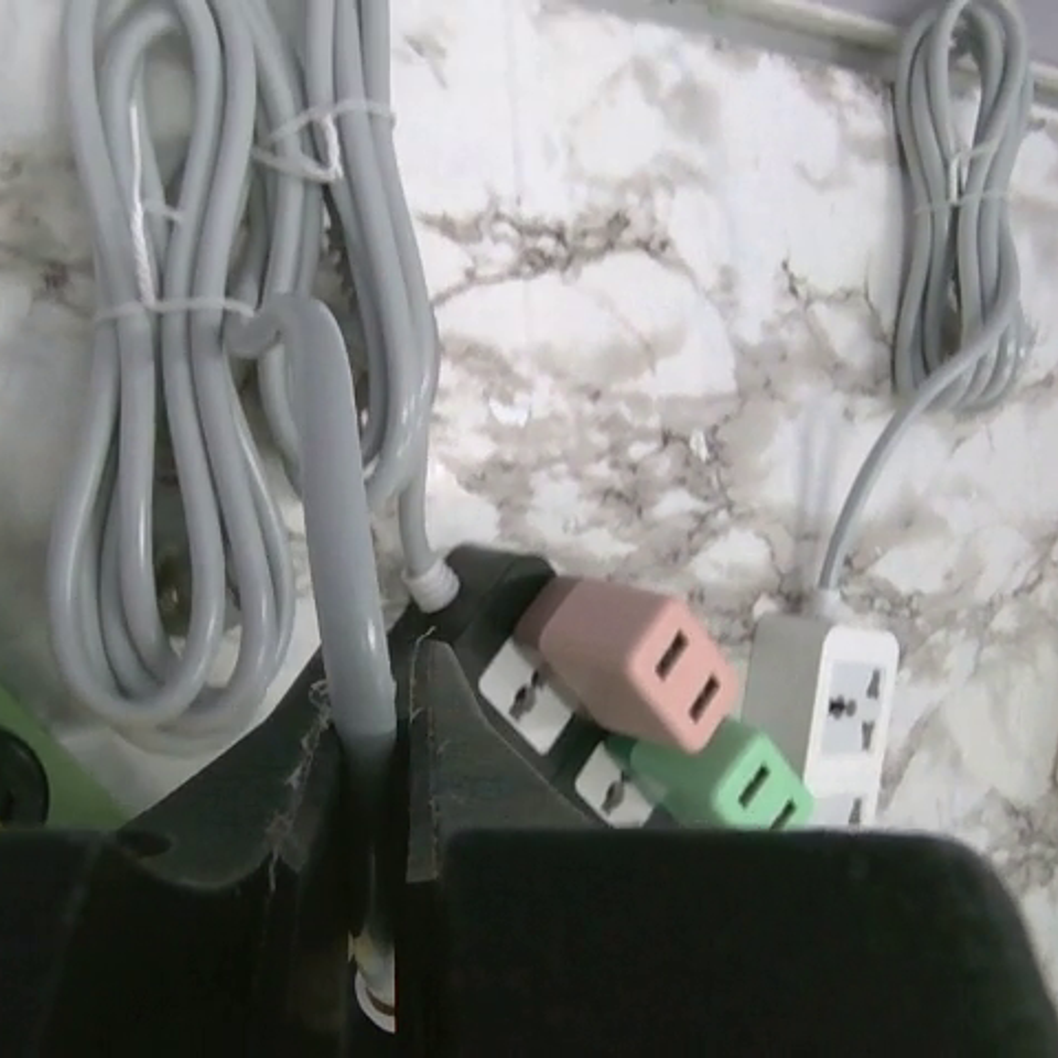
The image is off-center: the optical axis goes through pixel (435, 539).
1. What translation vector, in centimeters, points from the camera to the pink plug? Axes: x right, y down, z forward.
(4.5, 2.5, 23.1)
